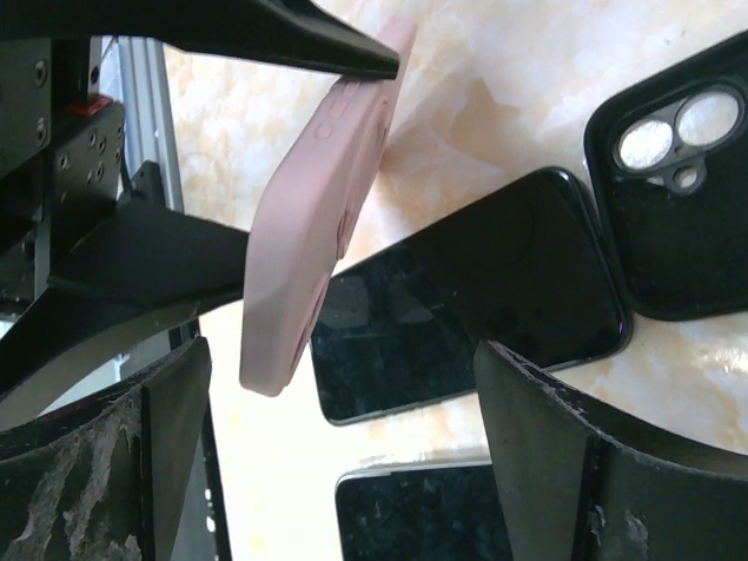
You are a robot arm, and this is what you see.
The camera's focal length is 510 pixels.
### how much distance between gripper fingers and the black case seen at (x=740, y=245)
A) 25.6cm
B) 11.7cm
B) 11.7cm

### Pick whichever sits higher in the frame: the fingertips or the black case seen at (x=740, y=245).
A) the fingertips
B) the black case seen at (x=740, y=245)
B) the black case seen at (x=740, y=245)

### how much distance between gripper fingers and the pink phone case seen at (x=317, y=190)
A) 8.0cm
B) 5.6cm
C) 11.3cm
B) 5.6cm

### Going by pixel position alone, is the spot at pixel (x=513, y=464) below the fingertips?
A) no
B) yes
B) yes

